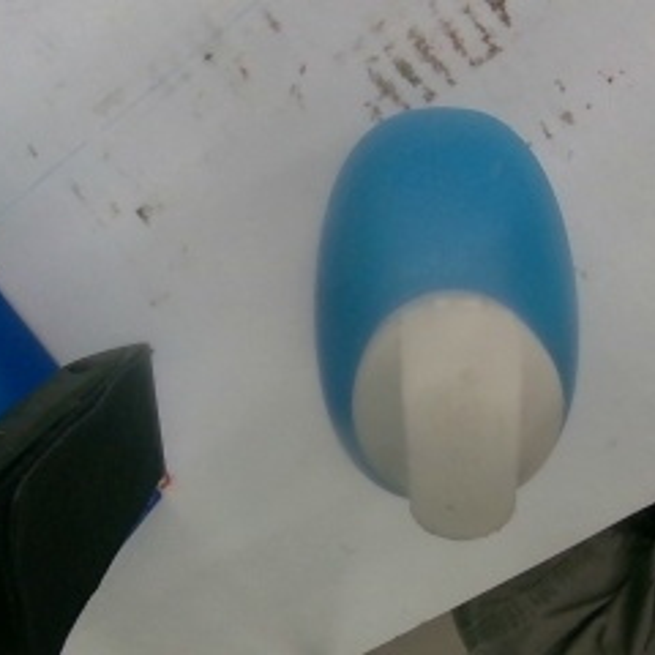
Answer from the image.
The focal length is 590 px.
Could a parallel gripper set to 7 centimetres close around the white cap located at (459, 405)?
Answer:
Yes
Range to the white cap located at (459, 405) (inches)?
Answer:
3
